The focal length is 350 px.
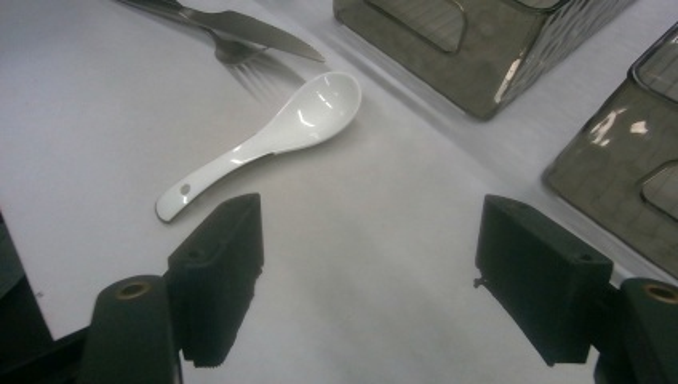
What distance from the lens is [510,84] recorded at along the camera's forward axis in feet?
0.647

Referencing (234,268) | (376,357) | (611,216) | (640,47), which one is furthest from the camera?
(640,47)

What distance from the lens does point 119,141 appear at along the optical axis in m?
0.214

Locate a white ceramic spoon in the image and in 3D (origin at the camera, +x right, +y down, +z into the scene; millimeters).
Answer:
[272,138], at (-38, -31, 202)

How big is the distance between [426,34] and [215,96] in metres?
0.142

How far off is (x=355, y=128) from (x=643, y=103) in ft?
0.451

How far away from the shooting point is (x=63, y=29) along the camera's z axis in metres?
0.267

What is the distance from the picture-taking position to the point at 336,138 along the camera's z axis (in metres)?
0.216

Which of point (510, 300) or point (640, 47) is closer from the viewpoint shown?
point (510, 300)

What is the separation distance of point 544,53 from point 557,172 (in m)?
0.071

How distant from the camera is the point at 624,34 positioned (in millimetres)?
266

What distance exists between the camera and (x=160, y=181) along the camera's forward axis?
20.0 cm

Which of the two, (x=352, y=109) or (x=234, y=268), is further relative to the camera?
(x=352, y=109)

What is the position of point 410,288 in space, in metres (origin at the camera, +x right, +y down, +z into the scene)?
(0.035, 0.047, 0.170)

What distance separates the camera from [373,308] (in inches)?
6.51

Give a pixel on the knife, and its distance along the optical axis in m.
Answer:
[240, 28], 0.243 m

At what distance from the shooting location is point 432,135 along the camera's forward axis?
8.55 inches

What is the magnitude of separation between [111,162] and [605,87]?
0.327 metres

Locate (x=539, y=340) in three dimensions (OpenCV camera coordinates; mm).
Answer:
(44, 32, 75)
